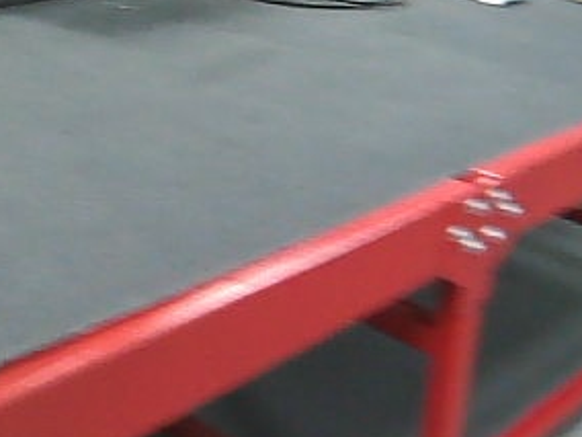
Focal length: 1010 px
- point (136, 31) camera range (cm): 152.3
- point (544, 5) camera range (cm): 180.6
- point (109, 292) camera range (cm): 84.2
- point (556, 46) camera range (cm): 155.3
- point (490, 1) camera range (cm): 178.6
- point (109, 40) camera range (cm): 147.3
